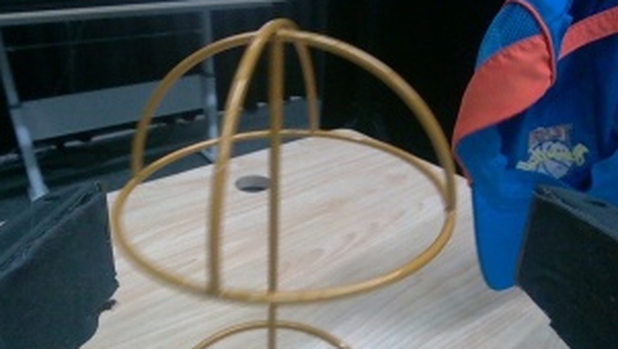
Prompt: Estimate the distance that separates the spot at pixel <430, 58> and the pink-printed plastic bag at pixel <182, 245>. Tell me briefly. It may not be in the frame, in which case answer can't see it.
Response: can't see it

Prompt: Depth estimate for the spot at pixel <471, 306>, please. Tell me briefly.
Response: The spot at pixel <471, 306> has a depth from the camera of 413 millimeters.

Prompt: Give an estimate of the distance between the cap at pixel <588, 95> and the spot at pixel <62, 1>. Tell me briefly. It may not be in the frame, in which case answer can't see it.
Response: distance from the cap at pixel <588, 95> to the spot at pixel <62, 1> is roughly 1073 millimeters

